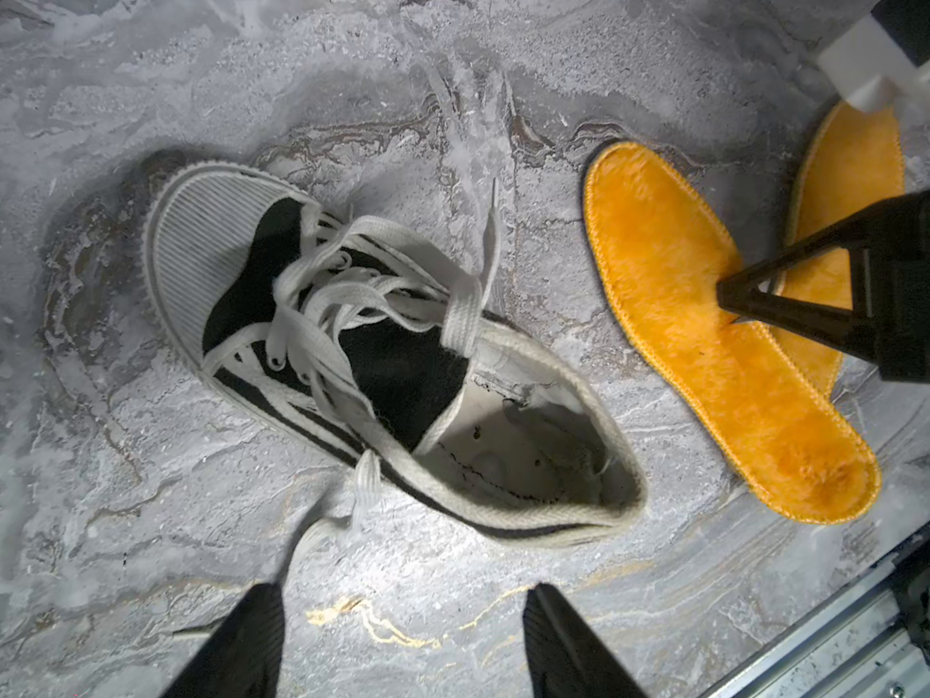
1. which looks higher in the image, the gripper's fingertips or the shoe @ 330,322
the shoe @ 330,322
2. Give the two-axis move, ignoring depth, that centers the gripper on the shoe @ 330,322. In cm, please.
left by 2.7 centimetres; up by 2.9 centimetres
